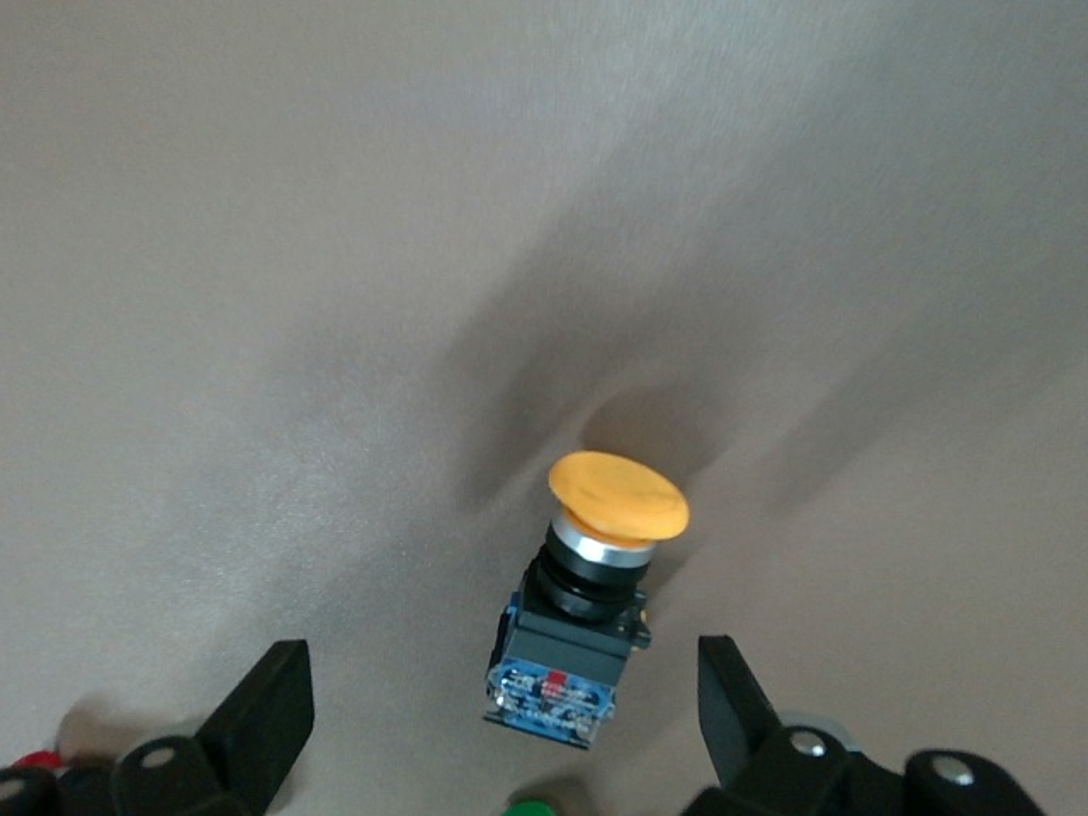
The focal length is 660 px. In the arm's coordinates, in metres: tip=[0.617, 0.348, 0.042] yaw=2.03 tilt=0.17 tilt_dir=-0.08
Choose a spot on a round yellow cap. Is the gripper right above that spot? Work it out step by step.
Round yellow cap: pixel (619, 497)
Going straight down, the gripper lands at: (514, 607)
Error right in the image ≈ 0.028 m
Error up in the image ≈ 0.035 m
Image right, in the arm's axes = (cos(yaw), sin(yaw)) = (cos(2.03), sin(2.03)) = (-0.443, 0.896)
Image up, in the arm's axes = (-sin(yaw), cos(yaw)) = (-0.896, -0.443)
Move = error right * image right + error up * image up = 0.028 * (-0.443, 0.896) + 0.035 * (-0.896, -0.443) = (-0.044, 0.010) m
New position = tip + move = (0.617, 0.348) + (-0.044, 0.010) = (0.573, 0.358) m
Distance to move = sqrt((-0.044)^2 + 0.010^2) = 0.045 m
Lined up (within 0.02 m)? 0.045 >= 0.02, so no
